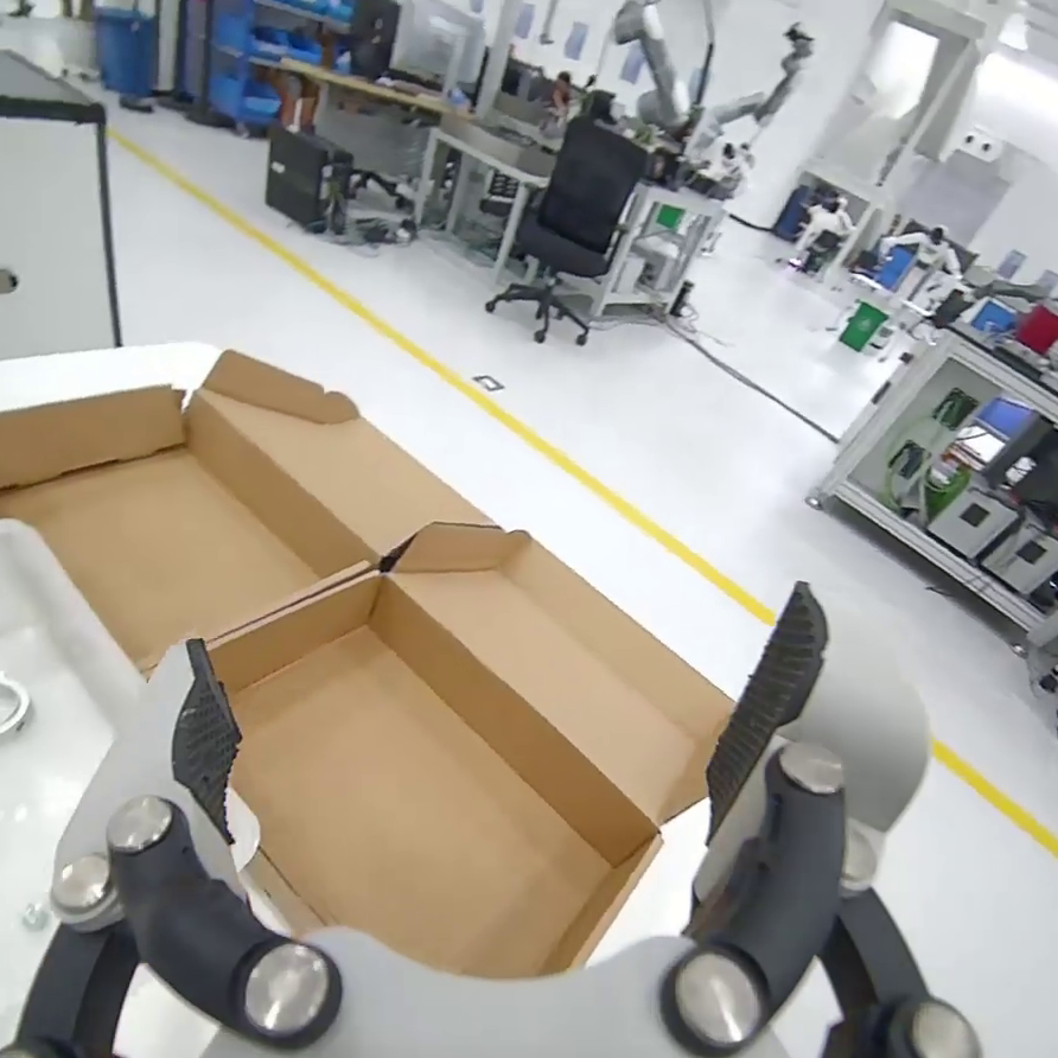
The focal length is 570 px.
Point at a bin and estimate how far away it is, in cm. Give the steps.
Position in the image: (123, 32)
Endpoints: (96, 52), (154, 52)
Size in the image = 154 − 96 = 58 px
Physical size ≈ 37.0 cm
Depth = focal length × physical size / size in the image = 570 × 37.0 / 58 = 363.6 cm
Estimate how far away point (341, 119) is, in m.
3.314
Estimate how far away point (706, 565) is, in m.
2.180
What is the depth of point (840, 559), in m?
2.576
